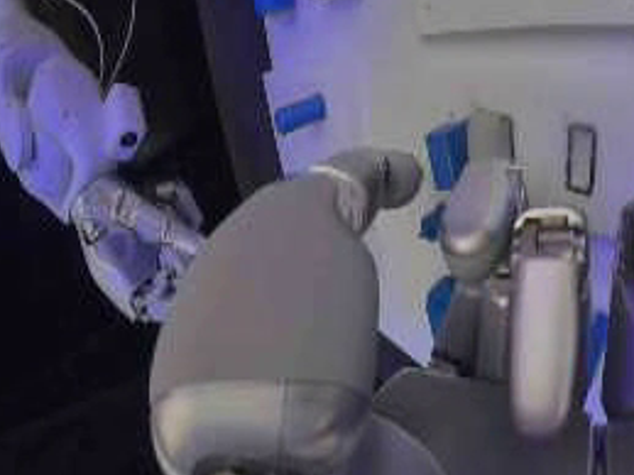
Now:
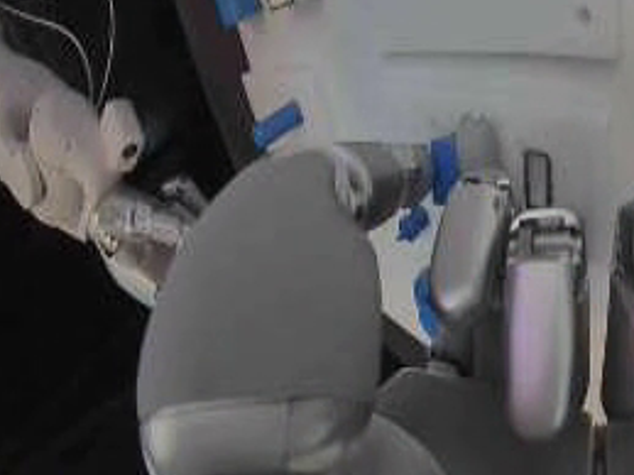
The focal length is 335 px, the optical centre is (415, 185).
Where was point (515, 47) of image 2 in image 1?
[565, 19]
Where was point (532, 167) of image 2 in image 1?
[575, 142]
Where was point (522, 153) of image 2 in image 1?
[566, 127]
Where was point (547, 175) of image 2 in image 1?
[591, 149]
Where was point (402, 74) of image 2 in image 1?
[443, 57]
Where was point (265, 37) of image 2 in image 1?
[294, 31]
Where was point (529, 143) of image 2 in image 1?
[574, 116]
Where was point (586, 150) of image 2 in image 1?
[628, 121]
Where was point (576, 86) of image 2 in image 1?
[621, 58]
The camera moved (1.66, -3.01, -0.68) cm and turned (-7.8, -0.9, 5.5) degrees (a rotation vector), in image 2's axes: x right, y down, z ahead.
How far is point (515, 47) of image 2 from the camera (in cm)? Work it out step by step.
Match in image 1: (565, 19)
Lens distortion: too large to triangulate
Estimated depth ≈ 10.7 cm
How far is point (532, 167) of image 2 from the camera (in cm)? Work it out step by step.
Match in image 1: (575, 142)
Lens distortion: too large to triangulate
Estimated depth ≈ 12.4 cm
